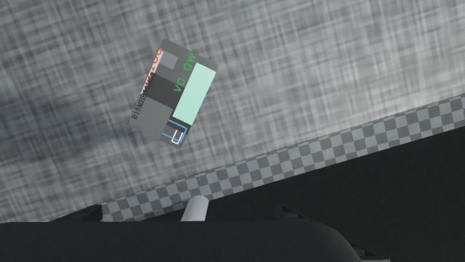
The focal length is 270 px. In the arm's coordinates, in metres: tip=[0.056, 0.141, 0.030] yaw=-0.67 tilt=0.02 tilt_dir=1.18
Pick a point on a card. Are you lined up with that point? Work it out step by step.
Card: at (173, 94)
Going straight down, the gripper lands at: (211, 150)
Error right in the picture: about -0.033 m
Error up in the picture: about 0.053 m
Picture right, in the arm's axes = (cos(yaw), sin(yaw)) = (cos(-0.67), sin(-0.67)) = (0.784, -0.621)
Picture up, in the arm's axes = (-sin(yaw), cos(yaw)) = (0.621, 0.784)
Move = error right * picture right + error up * picture up = -0.033 * (0.784, -0.621) + 0.053 * (0.621, 0.784) = (0.007, 0.062) m
New position = tip + move = (0.056, 0.141) + (0.007, 0.062) = (0.063, 0.203) m
Length of the move = sqrt(0.007^2 + 0.062^2) = 0.062 m
Lined up (within 0.02 m)? 0.062 >= 0.02, so no
